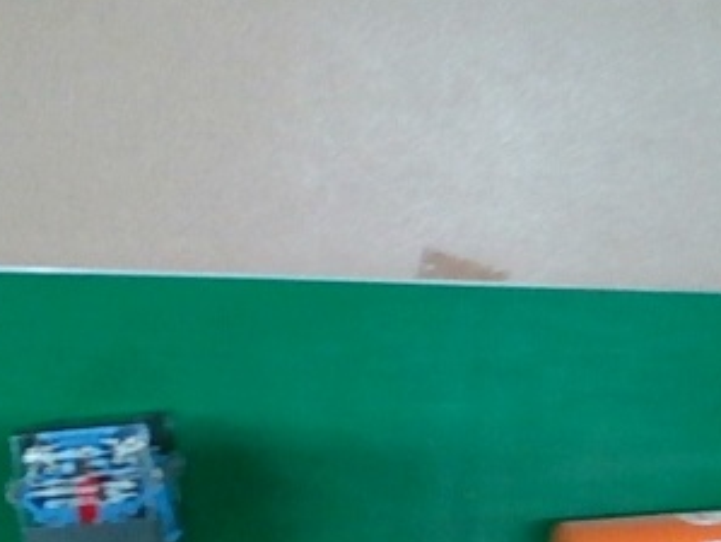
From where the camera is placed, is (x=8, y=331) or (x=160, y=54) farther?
(x=160, y=54)

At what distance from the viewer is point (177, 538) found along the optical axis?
0.759ft

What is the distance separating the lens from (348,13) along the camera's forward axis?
31.7cm

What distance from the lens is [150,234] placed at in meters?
0.316

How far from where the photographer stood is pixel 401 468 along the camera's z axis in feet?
0.790

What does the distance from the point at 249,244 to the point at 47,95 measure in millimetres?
85

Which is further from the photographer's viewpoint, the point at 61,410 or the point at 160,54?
the point at 160,54

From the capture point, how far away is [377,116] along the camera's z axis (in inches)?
12.46

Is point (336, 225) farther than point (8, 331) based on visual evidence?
Yes

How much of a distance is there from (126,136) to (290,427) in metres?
0.130

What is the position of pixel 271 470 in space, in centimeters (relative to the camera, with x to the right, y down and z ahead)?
(-2.4, 5.3, 24.1)

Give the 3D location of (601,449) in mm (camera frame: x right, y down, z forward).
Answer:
(62, 46, 241)

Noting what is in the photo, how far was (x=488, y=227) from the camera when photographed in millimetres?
315

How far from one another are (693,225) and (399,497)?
0.143m

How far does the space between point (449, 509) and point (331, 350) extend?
5.2 cm

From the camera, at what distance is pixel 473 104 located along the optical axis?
316 millimetres

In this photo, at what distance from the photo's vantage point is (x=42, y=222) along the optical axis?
317 millimetres

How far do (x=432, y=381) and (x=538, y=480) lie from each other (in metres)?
0.038

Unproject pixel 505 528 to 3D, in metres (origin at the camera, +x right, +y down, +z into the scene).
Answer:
(0.038, 0.068, 0.241)

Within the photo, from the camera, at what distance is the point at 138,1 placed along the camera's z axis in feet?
1.045

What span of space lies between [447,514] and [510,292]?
2.36 inches
